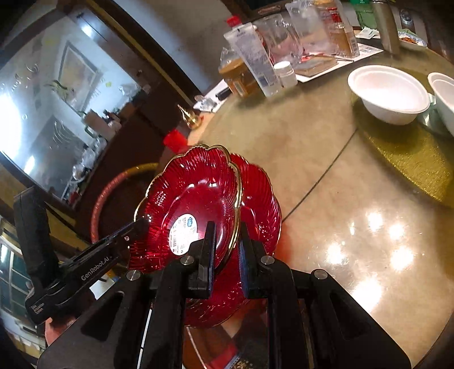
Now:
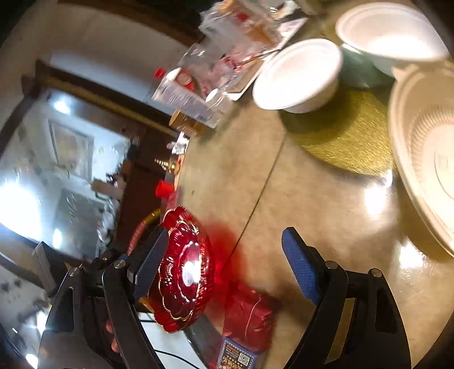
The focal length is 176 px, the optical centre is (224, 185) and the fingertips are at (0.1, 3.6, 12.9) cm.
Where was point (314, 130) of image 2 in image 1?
[385, 140]
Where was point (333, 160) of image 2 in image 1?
[405, 173]
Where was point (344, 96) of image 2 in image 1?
[414, 128]
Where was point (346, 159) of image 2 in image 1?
[415, 177]
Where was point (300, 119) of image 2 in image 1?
[371, 125]
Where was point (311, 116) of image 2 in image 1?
[382, 127]
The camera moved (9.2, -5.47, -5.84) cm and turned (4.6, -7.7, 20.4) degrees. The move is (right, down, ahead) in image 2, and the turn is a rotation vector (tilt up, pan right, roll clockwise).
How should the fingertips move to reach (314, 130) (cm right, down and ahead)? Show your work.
Same point in image 1: (385, 140)
Lens distortion: too large to triangulate
Depth ≈ 18.2 cm
Right of the camera ≈ 10.7 cm
Down from the camera ≈ -6.6 cm
Offset = (right, down, depth) - fingertips = (10.7, -6.6, 18.2) - (0.1, 3.6, 12.9) = (10.6, -10.2, 5.3) cm
Between the fingers? no
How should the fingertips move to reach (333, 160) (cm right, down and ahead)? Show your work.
Same point in image 1: (405, 173)
Lens distortion: too large to triangulate
Depth ≈ 15.5 cm
Right of the camera ≈ 11.2 cm
Down from the camera ≈ -2.6 cm
Offset = (right, down, depth) - fingertips = (11.2, -2.6, 15.5) - (0.1, 3.6, 12.9) = (11.1, -6.2, 2.6) cm
Between the fingers? no
